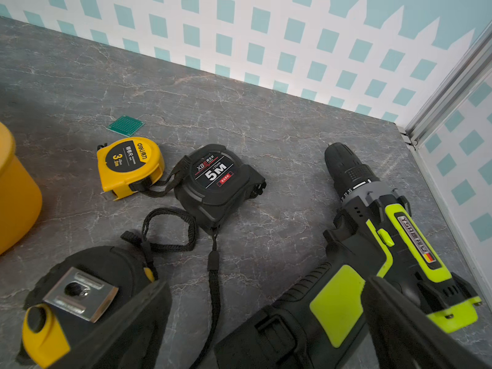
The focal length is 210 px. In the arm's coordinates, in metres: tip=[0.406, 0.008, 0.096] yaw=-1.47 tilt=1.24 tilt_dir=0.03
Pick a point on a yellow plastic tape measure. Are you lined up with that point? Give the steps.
Yellow plastic tape measure: pixel (130, 160)
Where the gripper would land, going straight down: (252, 319)
Error right in the image: about -0.124 m
Error up in the image: about 0.118 m
Image right, in the arm's axes = (cos(yaw), sin(yaw)) = (cos(-1.47), sin(-1.47)) = (0.101, -0.995)
Image up, in the arm's axes = (-sin(yaw), cos(yaw)) = (0.995, 0.101)
Move = error right * image right + error up * image up = -0.124 * (0.101, -0.995) + 0.118 * (0.995, 0.101) = (0.105, 0.135) m
Goal = tip + move = (0.406, 0.008) + (0.105, 0.135) = (0.511, 0.143) m
Distance to move = sqrt(0.105^2 + 0.135^2) = 0.171 m
Lined up (within 0.02 m)? 0.171 >= 0.02, so no
